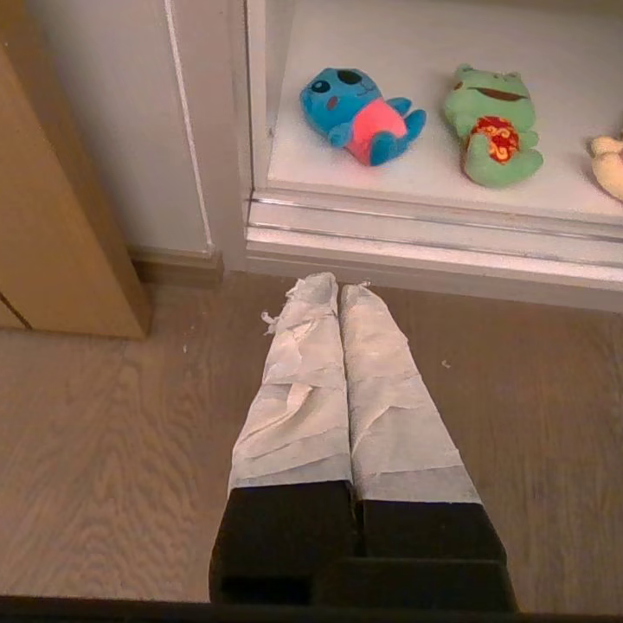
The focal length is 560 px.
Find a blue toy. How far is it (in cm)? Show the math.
Pixel: (365, 124)
Edges: (307, 85), (408, 145)
Apparent size = sqrt((408 - 307)**2 + (145 - 85)**2) = 117 px
Physical size ~ 16.9 cm
Depth = focal length * physical size / apparent size = 560 * 16.9 / 117 = 80.9 cm
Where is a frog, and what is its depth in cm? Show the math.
Pixel: (488, 102)
Edges: (476, 69), (512, 183)
Apparent size = sqrt((512 - 476)**2 + (183 - 69)**2) = 120 px
Physical size ~ 18.0 cm
Depth = focal length * physical size / apparent size = 560 * 18.0 / 120 = 84.0 cm
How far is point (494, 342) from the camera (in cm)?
81.2
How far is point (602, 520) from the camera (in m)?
0.708
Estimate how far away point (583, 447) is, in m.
0.748
